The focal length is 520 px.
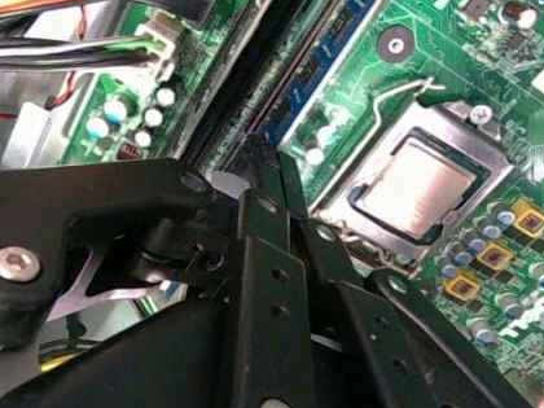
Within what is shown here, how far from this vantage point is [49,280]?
7.2 cm

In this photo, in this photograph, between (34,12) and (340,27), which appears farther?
(340,27)

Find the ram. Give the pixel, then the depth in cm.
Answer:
[365,7], 16.2 cm

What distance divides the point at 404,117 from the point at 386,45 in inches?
0.97

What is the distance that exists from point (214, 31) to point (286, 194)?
0.061 meters

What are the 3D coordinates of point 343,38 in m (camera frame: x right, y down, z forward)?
(0.023, -0.053, 0.167)

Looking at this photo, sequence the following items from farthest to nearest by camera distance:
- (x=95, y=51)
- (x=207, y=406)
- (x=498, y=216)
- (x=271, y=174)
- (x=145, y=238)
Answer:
(x=498, y=216) > (x=271, y=174) > (x=95, y=51) > (x=145, y=238) > (x=207, y=406)

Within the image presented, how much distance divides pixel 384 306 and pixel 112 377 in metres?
0.058

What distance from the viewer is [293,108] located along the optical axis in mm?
179

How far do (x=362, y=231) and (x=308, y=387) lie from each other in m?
0.132

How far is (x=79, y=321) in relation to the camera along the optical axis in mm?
246

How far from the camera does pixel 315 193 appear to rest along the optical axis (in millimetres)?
197

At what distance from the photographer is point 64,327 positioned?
247mm

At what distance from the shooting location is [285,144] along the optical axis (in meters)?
0.187

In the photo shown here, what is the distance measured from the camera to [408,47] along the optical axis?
170mm

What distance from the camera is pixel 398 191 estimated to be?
19.2 centimetres

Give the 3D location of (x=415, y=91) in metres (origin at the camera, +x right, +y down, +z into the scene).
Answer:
(0.047, -0.038, 0.175)

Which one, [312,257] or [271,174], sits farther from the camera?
[271,174]
